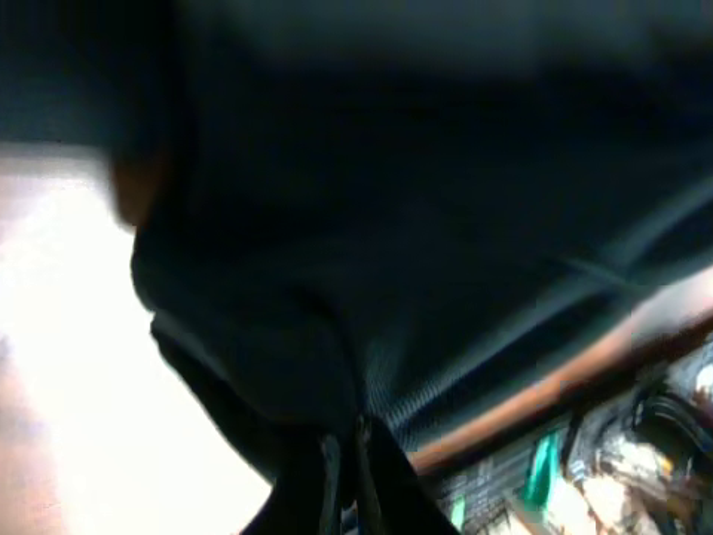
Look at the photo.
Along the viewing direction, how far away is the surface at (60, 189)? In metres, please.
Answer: Looks like 0.152 metres.
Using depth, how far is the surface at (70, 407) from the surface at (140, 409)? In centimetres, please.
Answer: It's about 2.7 centimetres.
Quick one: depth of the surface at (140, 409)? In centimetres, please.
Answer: It's about 20.1 centimetres away.
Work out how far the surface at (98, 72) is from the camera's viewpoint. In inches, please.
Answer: Approximately 5.4 inches.
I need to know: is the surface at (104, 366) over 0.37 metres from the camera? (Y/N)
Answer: N
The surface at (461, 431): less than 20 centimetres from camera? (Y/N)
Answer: N
